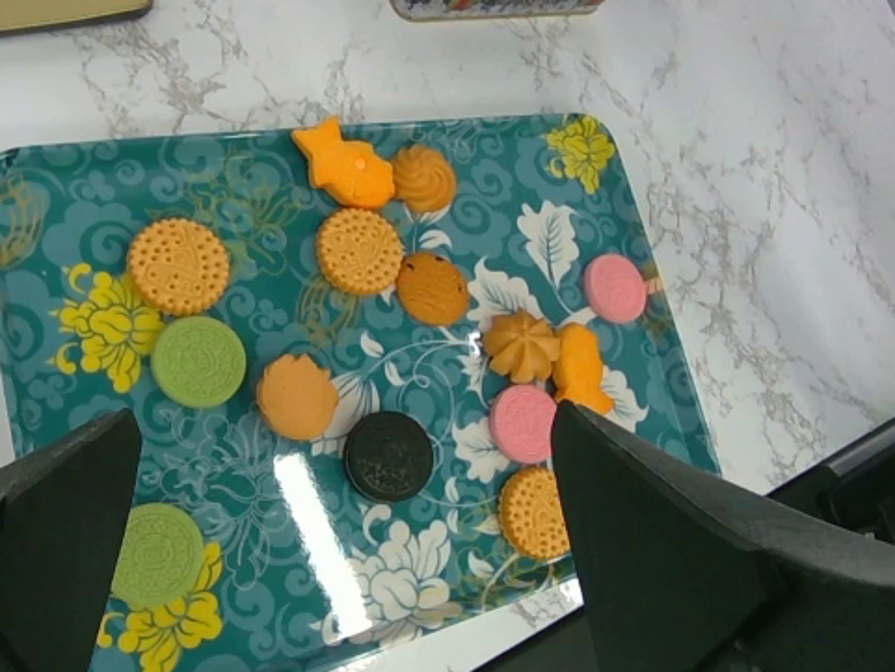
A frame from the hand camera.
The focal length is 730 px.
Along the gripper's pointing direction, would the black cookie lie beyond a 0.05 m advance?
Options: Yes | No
Yes
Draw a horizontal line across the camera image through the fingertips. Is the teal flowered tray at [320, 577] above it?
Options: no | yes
no
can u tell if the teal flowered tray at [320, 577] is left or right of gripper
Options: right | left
left
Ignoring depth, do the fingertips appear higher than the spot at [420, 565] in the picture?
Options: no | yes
yes
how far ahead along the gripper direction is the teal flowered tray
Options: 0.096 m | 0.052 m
0.052 m
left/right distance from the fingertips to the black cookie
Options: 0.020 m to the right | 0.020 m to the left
0.020 m to the right
